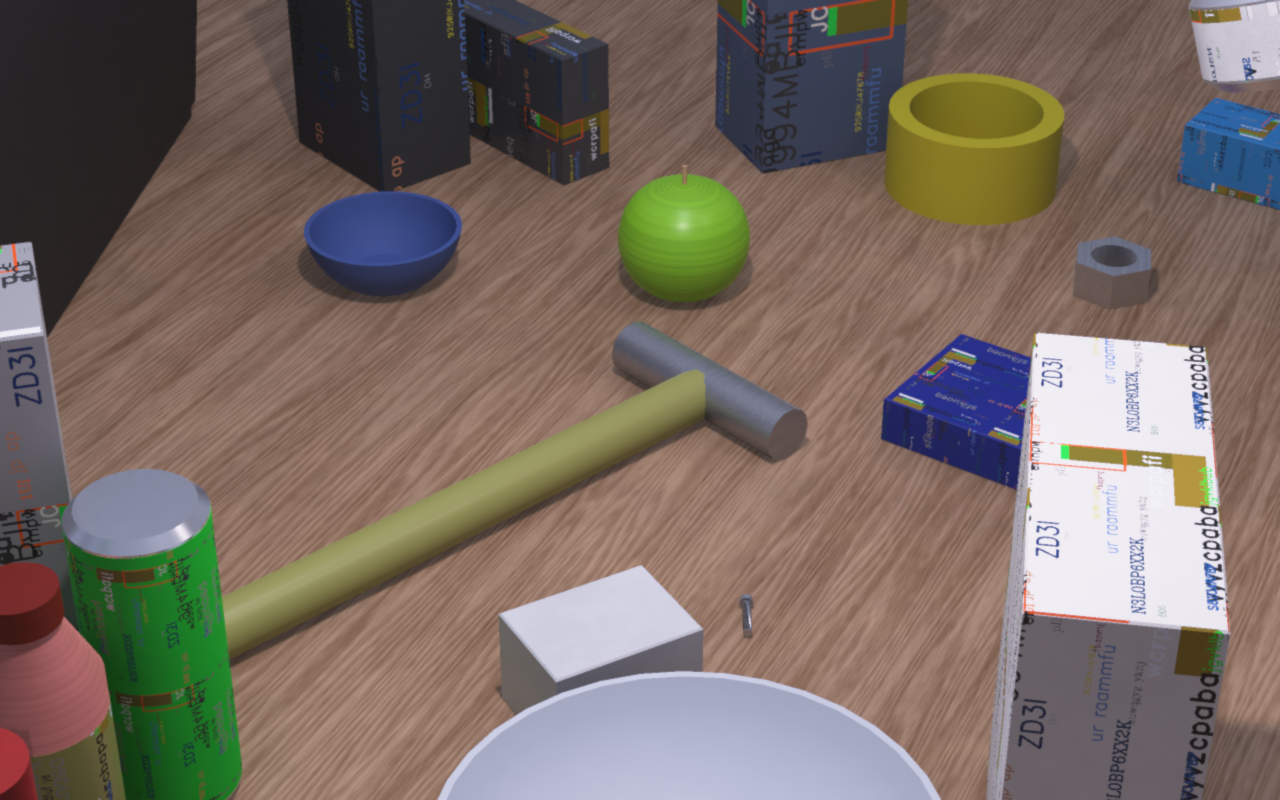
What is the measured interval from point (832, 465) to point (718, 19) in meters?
0.375

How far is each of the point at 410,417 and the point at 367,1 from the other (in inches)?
10.58

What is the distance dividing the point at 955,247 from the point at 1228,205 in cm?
16.9

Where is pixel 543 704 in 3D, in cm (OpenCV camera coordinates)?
(-3.6, 11.5, 87.2)

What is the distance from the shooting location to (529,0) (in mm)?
1570

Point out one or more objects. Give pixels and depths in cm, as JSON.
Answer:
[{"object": "nut", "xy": [1112, 272], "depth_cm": 120.9}]

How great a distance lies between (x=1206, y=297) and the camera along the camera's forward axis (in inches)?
48.33

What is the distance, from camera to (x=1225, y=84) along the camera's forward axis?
0.799 m

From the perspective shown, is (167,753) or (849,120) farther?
(849,120)

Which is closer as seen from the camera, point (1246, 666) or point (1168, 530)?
point (1168, 530)

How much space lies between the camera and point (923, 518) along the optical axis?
1056 mm

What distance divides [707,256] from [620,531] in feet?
0.646

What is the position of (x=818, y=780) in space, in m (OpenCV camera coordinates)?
(0.067, 0.144, 0.870)

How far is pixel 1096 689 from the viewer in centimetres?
68.9

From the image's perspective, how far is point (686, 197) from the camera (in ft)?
3.900

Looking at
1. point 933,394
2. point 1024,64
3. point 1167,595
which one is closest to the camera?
point 1167,595

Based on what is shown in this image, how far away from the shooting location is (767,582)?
39.95 inches

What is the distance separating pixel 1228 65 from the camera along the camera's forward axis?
794 millimetres
